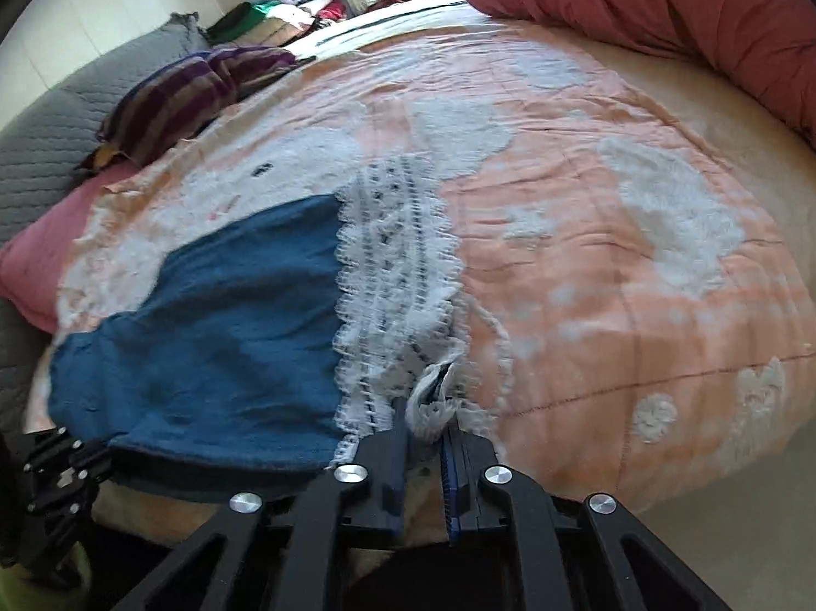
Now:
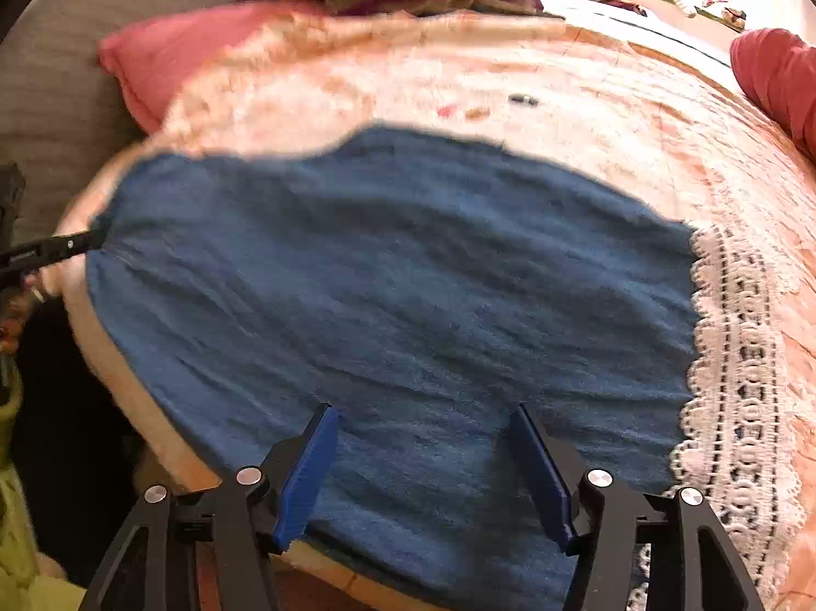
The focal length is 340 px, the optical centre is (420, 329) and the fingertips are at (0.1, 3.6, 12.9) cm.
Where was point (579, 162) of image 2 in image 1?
[289, 194]
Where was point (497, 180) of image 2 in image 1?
[226, 249]
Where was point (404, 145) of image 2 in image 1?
[182, 261]
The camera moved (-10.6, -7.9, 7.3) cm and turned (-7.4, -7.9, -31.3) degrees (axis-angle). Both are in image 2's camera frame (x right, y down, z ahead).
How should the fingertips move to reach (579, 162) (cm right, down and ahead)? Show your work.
In image 1: (289, 194)
Lens distortion: too large to triangulate
Depth by eye ≈ 20.4 cm
Right of the camera ≈ 11.5 cm
Down from the camera ≈ -12.1 cm
Offset = (right, down, depth) - fingertips = (11.5, -12.1, 20.4) - (0.1, 3.6, 12.9) = (11.4, -15.7, 7.5) cm
Between the fingers? no
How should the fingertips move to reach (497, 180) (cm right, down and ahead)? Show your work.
In image 1: (226, 249)
Lens distortion: too large to triangulate
Depth by eye ≈ 17.5 cm
Right of the camera ≈ 4.4 cm
Down from the camera ≈ -8.4 cm
Offset = (right, down, depth) - fingertips = (4.4, -8.4, 17.5) - (0.1, 3.6, 12.9) = (4.3, -12.0, 4.6) cm
Between the fingers? no
